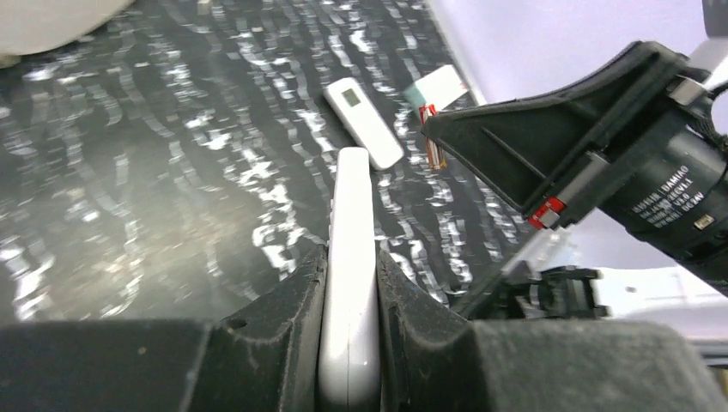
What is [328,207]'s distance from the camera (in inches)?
17.71

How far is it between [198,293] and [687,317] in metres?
0.765

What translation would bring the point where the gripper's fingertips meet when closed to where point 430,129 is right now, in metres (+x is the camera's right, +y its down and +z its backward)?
(0.048, -0.068, -0.085)

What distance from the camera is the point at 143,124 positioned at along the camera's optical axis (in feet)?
1.158

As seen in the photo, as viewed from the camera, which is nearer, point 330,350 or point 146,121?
point 330,350

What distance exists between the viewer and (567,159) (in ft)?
0.634

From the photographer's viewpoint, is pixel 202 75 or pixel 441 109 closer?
pixel 202 75

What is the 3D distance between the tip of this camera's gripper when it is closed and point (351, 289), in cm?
3.7

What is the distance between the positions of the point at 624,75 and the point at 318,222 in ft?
1.065

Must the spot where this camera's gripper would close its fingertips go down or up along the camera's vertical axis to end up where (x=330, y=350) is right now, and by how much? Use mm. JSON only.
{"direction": "down", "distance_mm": 20}

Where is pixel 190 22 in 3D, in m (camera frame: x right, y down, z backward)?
(-0.188, -0.210, -0.412)

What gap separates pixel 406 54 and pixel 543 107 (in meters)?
0.489

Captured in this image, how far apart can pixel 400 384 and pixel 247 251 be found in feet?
1.074

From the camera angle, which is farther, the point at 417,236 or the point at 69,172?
the point at 417,236

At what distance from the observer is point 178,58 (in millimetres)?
393

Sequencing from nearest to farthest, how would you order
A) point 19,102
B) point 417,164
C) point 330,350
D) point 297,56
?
1. point 330,350
2. point 19,102
3. point 297,56
4. point 417,164

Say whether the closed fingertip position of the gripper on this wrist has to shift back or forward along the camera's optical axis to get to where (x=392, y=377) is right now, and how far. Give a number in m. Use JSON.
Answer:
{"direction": "back", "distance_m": 0.067}

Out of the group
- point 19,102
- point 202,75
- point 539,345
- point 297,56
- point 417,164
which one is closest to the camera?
point 539,345

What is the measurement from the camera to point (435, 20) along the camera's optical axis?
730 mm

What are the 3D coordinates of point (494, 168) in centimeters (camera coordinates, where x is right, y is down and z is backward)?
(8.2, -2.4, -22.1)

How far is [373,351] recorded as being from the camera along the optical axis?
100 millimetres

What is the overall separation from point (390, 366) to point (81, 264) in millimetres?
308

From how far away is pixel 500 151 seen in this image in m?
0.216

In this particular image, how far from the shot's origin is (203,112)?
1.284 ft

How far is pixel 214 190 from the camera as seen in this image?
0.374m

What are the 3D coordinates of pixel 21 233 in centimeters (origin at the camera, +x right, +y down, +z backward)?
(-25.5, 1.8, -27.8)

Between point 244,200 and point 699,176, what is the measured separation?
0.354 m
